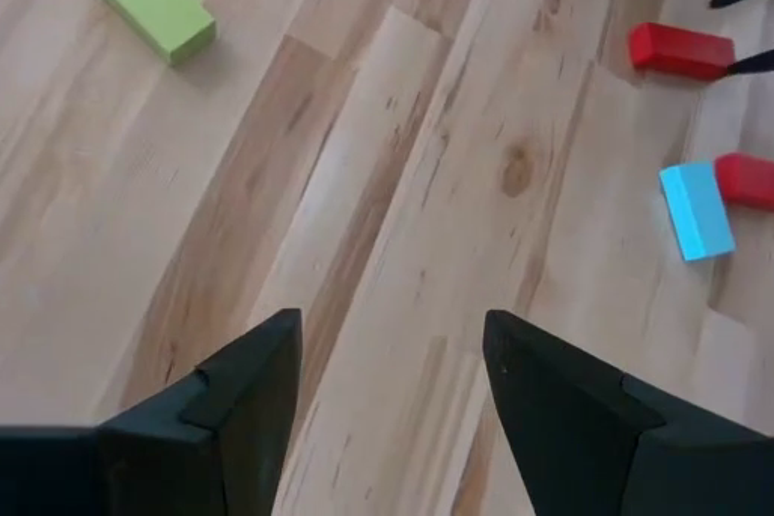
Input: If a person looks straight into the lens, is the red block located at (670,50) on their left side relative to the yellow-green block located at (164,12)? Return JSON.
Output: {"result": "yes"}
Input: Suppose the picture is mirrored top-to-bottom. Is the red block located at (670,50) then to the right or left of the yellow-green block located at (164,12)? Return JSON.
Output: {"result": "right"}
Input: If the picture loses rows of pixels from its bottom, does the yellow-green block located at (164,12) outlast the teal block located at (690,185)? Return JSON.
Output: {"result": "yes"}
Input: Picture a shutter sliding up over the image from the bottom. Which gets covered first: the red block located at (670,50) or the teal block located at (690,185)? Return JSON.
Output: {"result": "the teal block"}
